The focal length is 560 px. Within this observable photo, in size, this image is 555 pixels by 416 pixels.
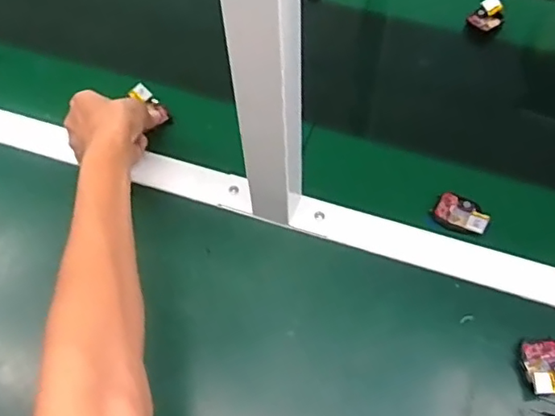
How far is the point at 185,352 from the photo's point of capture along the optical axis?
0.53 m

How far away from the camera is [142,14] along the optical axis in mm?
855

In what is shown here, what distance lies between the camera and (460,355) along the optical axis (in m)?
0.50

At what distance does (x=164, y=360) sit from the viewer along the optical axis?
52.7 cm

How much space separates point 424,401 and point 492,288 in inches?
4.85

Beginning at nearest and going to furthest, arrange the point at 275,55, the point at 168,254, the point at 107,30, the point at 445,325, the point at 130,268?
the point at 275,55
the point at 130,268
the point at 445,325
the point at 168,254
the point at 107,30

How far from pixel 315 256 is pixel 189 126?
227mm

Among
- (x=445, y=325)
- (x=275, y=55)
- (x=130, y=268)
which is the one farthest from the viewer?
(x=445, y=325)

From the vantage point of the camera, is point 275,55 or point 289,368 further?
point 289,368

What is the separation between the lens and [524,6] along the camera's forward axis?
777 millimetres

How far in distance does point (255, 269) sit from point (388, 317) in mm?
135

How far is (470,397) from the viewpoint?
1.586 ft

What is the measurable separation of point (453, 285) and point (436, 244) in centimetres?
4.2

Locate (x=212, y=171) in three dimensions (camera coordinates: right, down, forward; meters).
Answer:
(-0.069, -0.038, 0.601)

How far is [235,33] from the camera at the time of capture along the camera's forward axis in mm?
375

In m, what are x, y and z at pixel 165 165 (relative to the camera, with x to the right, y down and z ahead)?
(-0.119, -0.045, 0.602)

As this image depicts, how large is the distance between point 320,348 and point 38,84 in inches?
17.53

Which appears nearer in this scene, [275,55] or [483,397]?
[275,55]

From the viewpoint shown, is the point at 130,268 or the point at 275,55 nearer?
the point at 275,55

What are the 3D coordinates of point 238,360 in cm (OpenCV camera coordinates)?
(-3.7, 14.4, 52.3)

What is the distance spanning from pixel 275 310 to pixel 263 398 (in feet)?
0.27

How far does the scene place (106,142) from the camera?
47.6cm

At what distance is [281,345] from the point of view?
20.57 inches
